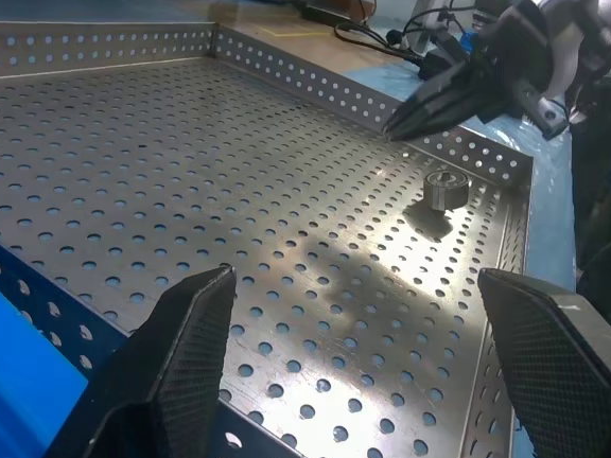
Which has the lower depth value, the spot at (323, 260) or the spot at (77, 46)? The spot at (323, 260).
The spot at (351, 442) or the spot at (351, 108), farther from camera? The spot at (351, 108).
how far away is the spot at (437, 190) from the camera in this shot 0.333 metres.
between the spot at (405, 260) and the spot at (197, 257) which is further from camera The spot at (405, 260).
